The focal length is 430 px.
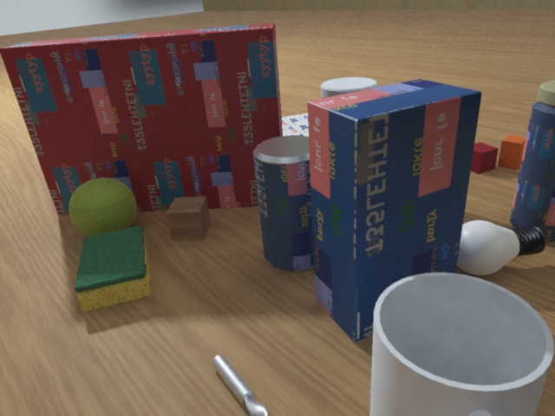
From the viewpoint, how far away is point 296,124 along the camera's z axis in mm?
862

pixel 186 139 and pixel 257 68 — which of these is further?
pixel 186 139

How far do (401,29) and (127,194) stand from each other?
2006 mm

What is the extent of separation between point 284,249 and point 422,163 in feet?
0.541

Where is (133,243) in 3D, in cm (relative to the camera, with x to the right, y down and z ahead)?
(-14.8, 3.6, 44.5)

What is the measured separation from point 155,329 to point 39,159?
1.004ft

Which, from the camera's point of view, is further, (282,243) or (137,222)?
(137,222)

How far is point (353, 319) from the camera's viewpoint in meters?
0.330

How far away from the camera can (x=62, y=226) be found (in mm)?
550

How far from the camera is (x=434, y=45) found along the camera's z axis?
1605 mm

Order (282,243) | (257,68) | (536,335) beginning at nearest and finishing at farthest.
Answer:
(536,335)
(282,243)
(257,68)

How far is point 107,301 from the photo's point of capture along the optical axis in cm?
39.8

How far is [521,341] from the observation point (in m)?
0.240

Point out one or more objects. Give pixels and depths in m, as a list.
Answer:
- sponge (113, 269): 0.406 m
- block (512, 152): 0.593 m
- box (387, 191): 0.290 m
- can (285, 202): 0.387 m

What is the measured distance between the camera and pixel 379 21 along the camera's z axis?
8.348 feet

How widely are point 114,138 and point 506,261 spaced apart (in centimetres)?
44.3

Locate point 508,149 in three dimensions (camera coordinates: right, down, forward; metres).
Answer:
(0.318, -0.080, 0.595)

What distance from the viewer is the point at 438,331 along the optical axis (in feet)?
0.925
